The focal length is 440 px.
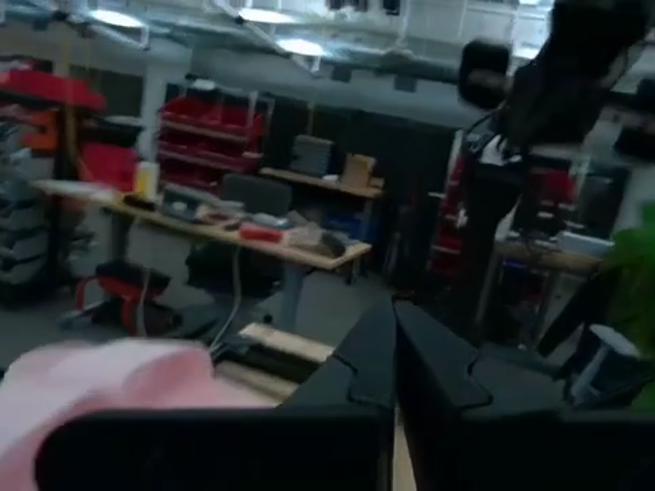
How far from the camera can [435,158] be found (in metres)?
4.61

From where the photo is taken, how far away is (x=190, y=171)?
487.4 cm

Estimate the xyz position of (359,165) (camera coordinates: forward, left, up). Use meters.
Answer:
(4.685, -0.345, 0.845)

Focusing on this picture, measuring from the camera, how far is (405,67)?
15.687ft

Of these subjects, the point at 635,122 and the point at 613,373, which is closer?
the point at 635,122

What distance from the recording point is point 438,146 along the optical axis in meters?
4.62

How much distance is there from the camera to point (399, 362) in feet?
0.28

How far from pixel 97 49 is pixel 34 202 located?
312.9 centimetres

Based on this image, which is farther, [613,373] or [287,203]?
[287,203]

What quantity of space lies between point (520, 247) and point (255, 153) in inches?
128.31

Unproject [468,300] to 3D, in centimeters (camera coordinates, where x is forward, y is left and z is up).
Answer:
(66.4, -21.6, -8.4)

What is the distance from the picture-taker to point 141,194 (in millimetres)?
2497

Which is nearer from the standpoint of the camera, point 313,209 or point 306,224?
point 306,224

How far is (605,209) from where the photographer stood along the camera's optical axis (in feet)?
12.75

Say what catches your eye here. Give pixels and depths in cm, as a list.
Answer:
- pink slide [62, 396]: 27.1 cm

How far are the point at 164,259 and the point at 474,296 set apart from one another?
2.69 metres

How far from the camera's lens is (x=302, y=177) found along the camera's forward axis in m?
4.65

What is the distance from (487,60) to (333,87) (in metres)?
4.80
